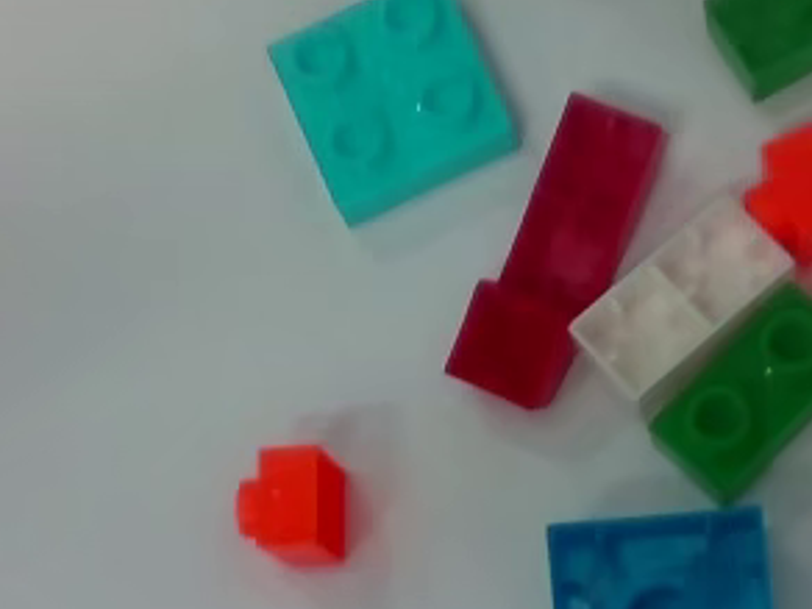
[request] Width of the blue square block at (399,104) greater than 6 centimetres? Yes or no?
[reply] No
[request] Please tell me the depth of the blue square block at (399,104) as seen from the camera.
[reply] Approximately 26.9 centimetres
